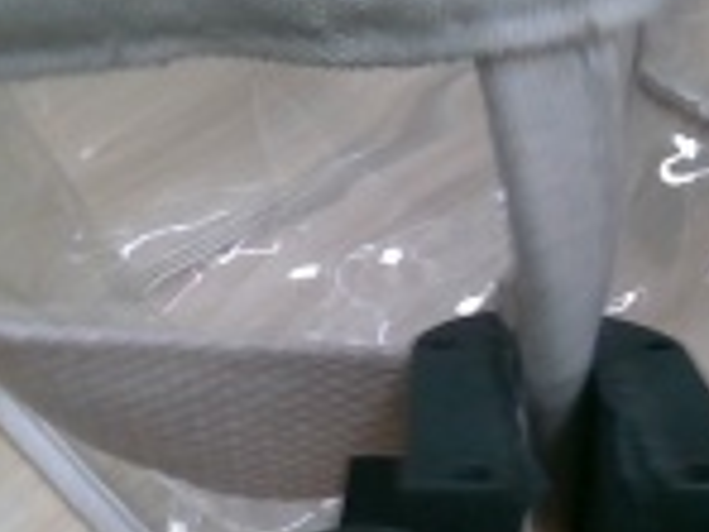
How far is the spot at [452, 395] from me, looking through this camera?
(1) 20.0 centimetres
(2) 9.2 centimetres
(2) 9.2 centimetres
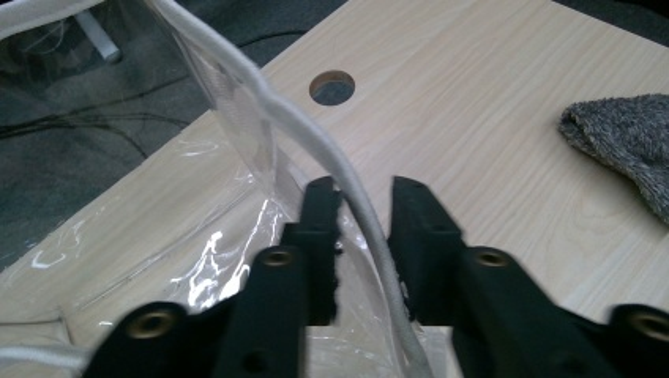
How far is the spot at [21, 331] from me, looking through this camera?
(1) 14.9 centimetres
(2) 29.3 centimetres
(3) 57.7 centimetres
(2) 29.3 centimetres
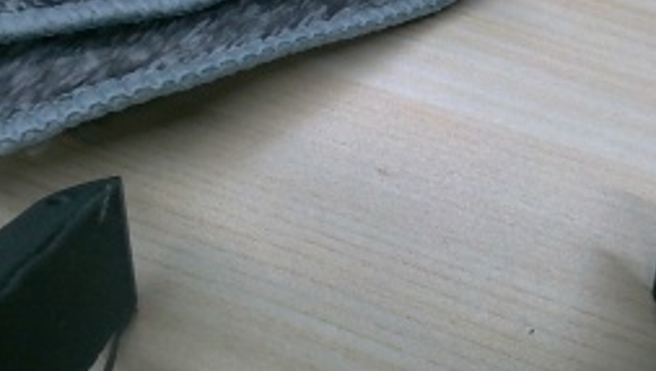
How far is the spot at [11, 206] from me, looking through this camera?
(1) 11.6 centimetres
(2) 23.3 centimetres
(1) 11.6 centimetres
